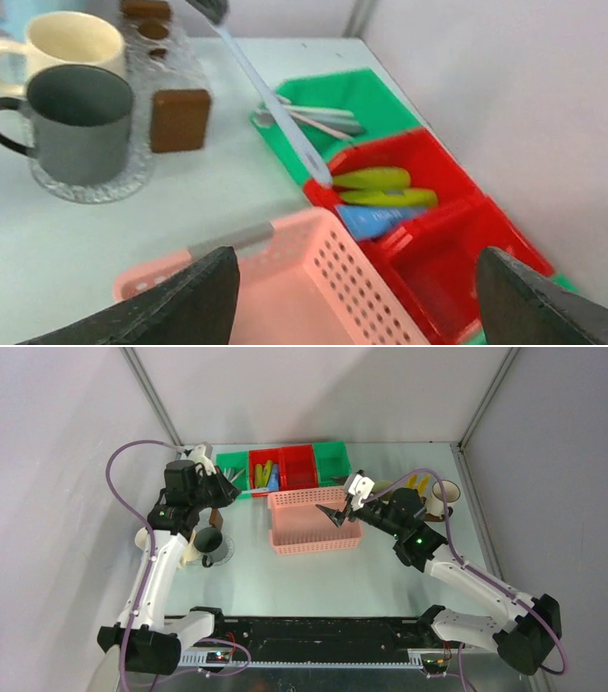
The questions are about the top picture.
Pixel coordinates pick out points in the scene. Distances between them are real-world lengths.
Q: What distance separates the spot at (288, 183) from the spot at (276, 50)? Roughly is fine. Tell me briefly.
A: That's roughly 28 centimetres.
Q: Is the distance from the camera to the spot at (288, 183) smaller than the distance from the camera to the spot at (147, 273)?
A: No
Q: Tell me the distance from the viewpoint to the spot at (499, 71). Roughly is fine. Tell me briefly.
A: Its depth is about 68 centimetres.
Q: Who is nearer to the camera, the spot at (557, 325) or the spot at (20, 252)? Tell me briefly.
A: The spot at (557, 325), it seems.
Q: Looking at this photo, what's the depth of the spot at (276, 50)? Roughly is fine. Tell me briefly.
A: Maybe 81 centimetres.
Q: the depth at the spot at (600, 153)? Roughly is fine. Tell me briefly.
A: It's 57 centimetres away.
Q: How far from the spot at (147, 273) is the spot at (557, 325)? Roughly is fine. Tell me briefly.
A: My estimate is 36 centimetres.
